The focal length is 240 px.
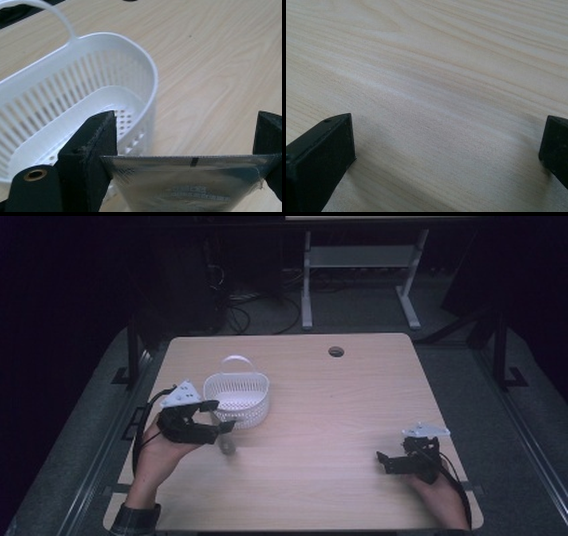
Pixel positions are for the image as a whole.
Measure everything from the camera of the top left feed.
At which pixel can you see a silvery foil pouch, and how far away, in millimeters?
(179,197), 75 millimeters

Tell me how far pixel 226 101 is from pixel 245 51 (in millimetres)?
117

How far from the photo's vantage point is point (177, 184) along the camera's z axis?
0.230 feet

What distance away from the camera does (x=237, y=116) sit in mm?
290

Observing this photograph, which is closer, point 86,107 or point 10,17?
point 86,107

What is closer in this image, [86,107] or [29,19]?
[86,107]

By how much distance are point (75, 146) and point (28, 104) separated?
18.0cm

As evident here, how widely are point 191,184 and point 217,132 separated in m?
0.222

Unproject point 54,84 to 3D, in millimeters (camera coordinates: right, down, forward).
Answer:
(-84, -22, 241)

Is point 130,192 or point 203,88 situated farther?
point 203,88

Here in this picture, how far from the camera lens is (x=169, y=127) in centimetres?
28.6

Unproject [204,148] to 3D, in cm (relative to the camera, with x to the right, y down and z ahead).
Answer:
(7.4, 5.0, 26.5)

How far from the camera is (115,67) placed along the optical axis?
0.267 metres

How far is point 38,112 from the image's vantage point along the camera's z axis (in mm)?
245

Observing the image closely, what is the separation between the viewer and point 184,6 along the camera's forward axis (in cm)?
46.1

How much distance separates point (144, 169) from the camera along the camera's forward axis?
0.218 feet

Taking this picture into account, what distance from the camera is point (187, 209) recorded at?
0.265ft

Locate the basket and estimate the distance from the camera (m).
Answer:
(43, 106), 0.246 m

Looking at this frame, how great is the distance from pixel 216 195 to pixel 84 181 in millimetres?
41
